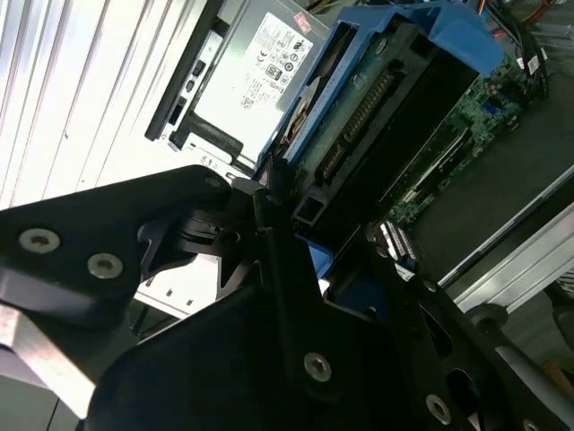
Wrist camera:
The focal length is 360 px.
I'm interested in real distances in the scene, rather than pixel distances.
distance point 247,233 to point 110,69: 43.6 cm
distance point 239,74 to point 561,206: 31.9 cm
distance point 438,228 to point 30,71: 56.0 cm
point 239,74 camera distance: 29.3 cm
